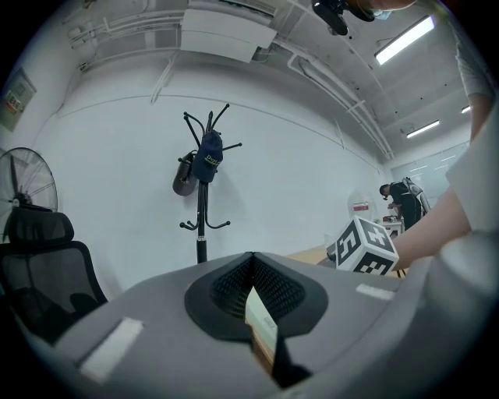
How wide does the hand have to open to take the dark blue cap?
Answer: 11.8 cm
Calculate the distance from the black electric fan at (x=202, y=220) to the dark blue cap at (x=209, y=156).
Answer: 29.8 cm
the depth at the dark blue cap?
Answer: 49.4 cm
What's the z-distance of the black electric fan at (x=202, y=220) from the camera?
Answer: 52.5 cm
